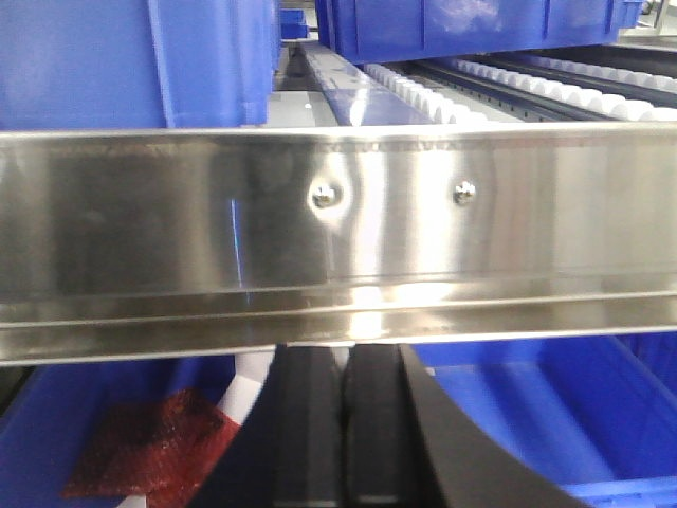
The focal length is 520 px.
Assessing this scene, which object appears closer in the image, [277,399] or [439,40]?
[277,399]

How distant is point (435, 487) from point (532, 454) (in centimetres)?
85.3

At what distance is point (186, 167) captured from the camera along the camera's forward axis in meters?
0.201

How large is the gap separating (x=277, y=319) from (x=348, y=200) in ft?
0.214

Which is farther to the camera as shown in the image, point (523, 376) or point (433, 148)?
point (523, 376)

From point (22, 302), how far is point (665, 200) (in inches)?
10.86

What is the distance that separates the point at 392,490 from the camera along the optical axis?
7.3 cm

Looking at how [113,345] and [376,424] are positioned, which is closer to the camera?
[376,424]

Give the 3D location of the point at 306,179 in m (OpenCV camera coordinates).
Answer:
(-0.013, -0.023, 0.208)

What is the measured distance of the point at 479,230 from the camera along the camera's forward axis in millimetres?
225

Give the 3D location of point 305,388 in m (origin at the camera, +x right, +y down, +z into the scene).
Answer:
(-0.006, 0.027, 0.092)

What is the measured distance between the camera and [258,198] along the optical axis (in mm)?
209

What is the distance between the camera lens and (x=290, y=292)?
0.231 meters

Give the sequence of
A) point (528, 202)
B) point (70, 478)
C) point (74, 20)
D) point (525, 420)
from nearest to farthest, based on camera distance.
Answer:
point (74, 20)
point (528, 202)
point (70, 478)
point (525, 420)

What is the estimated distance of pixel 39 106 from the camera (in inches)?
7.85

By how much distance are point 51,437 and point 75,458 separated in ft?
0.206

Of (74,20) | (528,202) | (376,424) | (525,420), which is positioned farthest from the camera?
(525,420)

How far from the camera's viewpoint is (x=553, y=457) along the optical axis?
783 millimetres

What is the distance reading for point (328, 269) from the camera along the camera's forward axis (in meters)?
0.226

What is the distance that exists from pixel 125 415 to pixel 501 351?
2.084 feet

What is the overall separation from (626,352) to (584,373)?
85 millimetres

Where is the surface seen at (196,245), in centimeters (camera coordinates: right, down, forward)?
(-5.8, 0.4, 21.4)

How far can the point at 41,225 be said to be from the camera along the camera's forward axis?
20.6 cm
